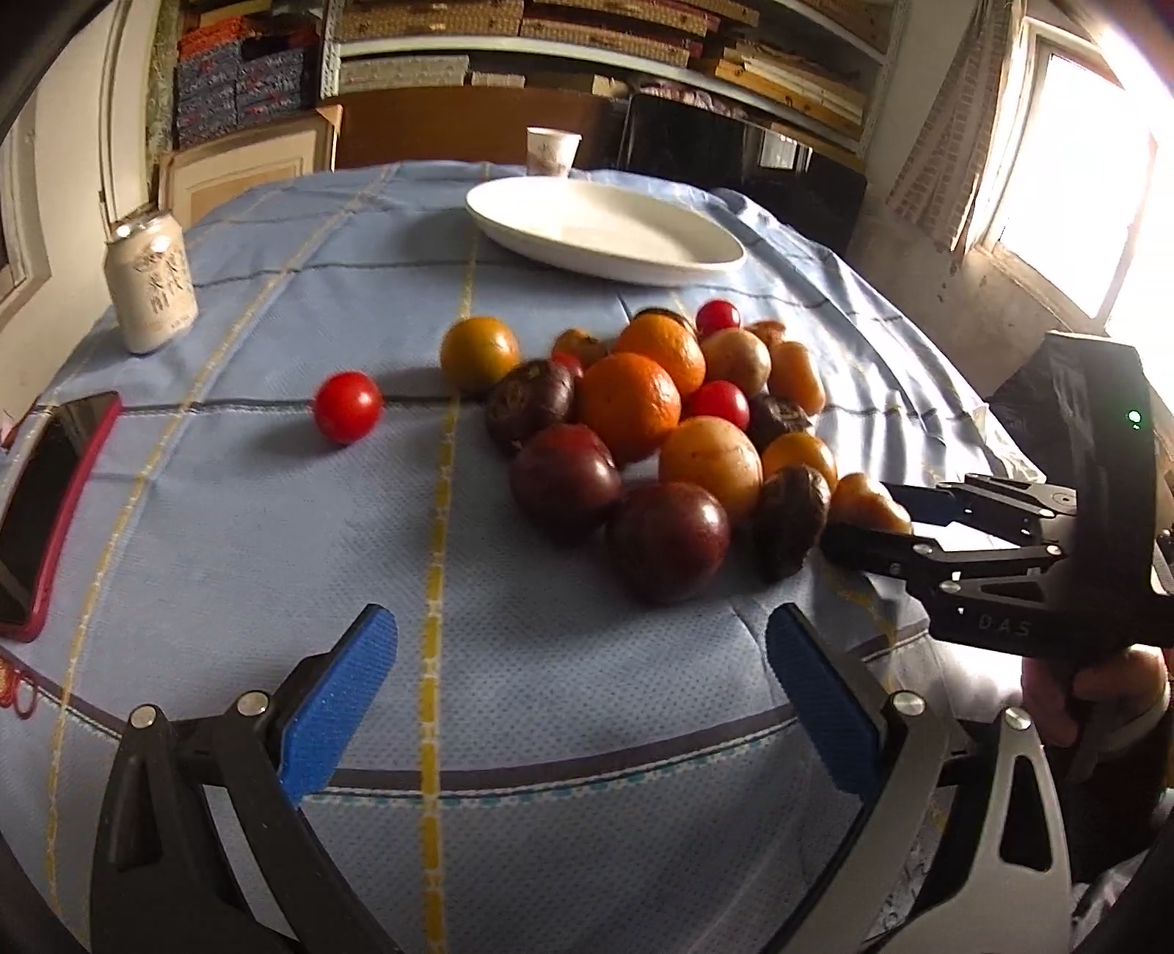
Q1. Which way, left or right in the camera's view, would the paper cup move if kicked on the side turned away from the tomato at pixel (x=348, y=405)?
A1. left

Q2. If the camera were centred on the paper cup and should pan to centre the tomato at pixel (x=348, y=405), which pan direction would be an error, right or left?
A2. right

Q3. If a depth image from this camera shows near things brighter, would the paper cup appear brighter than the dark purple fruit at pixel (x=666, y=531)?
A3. no

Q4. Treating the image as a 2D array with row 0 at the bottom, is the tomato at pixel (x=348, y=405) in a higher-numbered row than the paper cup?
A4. no

